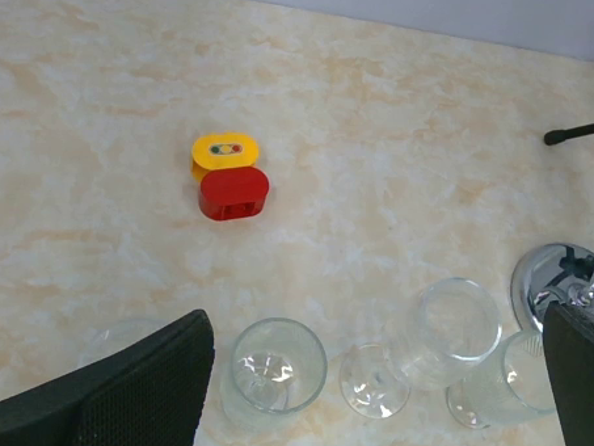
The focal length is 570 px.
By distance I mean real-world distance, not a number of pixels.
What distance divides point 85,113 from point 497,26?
0.531m

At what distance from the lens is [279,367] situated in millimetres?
409

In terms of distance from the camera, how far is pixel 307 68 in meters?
0.677

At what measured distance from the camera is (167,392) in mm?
120

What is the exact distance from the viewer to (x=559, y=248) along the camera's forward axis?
0.605 meters

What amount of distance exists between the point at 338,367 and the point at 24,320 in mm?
260

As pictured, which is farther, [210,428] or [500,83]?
[500,83]

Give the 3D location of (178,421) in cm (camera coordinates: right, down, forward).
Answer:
(-2.5, 4.3, 12.6)

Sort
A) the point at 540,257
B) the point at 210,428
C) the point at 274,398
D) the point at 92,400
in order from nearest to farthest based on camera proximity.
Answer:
the point at 92,400 → the point at 274,398 → the point at 210,428 → the point at 540,257

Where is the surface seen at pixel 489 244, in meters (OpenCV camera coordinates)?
(0.216, 0.024, 0.610)

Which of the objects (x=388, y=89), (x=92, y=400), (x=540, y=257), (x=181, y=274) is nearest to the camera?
(x=92, y=400)

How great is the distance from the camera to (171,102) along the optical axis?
24.21 inches

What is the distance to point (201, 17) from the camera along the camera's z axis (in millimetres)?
681

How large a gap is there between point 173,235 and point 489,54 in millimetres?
502

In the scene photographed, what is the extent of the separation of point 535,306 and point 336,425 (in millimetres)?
247

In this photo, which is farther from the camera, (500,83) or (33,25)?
(500,83)

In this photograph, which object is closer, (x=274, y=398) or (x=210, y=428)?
(x=274, y=398)

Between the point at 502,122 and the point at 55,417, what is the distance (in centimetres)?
71.0

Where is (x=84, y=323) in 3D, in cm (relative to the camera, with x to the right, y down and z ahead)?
(-17.1, 8.3, 49.2)

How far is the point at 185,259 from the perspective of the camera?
0.535m

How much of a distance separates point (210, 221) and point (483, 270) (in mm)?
289

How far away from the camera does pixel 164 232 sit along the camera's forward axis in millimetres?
544

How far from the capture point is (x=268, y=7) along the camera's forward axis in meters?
0.712
